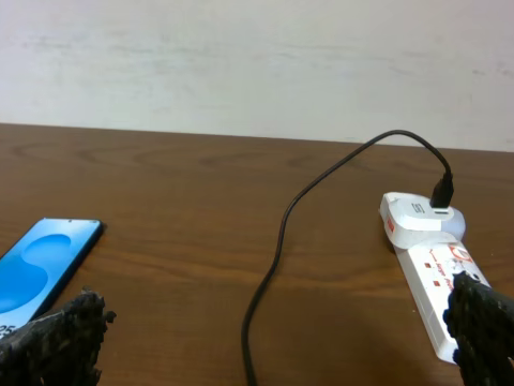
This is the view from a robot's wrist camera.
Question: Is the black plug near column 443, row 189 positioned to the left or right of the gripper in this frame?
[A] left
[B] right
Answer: [B]

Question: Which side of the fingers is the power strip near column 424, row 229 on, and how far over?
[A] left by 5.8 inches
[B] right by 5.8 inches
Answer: [B]

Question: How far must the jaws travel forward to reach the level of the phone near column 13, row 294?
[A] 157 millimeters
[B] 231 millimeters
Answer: [A]

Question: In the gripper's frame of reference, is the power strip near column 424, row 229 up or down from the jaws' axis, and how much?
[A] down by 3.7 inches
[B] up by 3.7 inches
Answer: [A]

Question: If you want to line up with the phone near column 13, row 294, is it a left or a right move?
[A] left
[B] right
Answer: [A]

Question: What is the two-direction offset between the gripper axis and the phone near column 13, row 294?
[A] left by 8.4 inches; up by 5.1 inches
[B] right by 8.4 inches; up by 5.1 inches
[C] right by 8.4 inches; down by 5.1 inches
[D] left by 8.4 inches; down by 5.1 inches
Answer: [D]

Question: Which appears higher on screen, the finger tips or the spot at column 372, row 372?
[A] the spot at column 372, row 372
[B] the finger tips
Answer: [B]

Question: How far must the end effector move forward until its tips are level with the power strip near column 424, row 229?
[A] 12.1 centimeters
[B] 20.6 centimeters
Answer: [B]

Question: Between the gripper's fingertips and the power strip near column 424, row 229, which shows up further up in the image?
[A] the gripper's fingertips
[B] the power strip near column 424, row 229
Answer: [B]

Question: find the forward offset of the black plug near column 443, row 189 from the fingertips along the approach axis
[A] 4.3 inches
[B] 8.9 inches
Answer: [B]

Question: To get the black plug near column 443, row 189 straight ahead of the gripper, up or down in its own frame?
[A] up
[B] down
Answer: [B]

